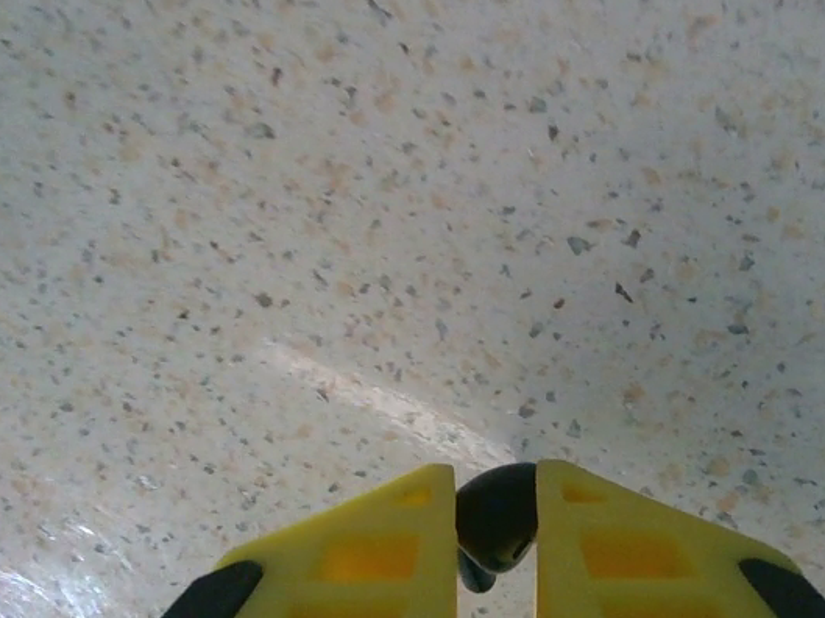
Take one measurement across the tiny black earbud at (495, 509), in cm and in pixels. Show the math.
Physical span ≈ 1.7 cm
Edges: (494, 468), (499, 573)
Span in pixels = √((499 - 494)² + (573 - 468)²) = 105 px
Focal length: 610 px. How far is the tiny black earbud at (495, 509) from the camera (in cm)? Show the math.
Distance = focal length × physical span / span in pixels = 610 × 1.7 / 105 = 9.9 cm
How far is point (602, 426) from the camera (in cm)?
11.7
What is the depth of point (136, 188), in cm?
14.1
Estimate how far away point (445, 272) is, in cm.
12.2
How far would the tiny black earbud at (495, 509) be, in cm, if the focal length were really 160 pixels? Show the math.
Distance = focal length × physical span / span in pixels = 160 × 1.7 / 105 = 2.6 cm
